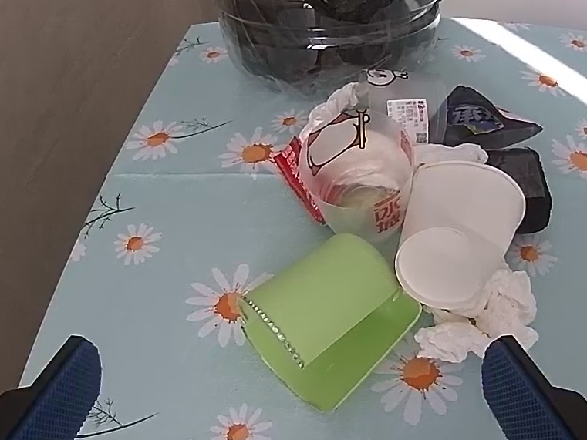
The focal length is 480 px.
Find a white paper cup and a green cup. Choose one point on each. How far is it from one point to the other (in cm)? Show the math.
White paper cup: at (453, 239), depth ≈ 25.5 cm
Green cup: at (329, 316), depth ≈ 25.9 cm
Difference in the image plane ≈ 8.1 cm
Depth difference = 25.9 − 25.5 = 0.4 cm
Straight-line distance = √(difference in the image plane² + depth difference²) = √(8.1² + 0.4²) = 8.1 cm
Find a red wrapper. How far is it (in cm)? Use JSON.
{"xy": [302, 189], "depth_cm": 36.4}
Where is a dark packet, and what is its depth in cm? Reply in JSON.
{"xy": [476, 115], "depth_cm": 32.8}
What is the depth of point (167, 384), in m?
0.284
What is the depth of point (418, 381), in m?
0.270
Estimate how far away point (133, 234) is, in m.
0.374
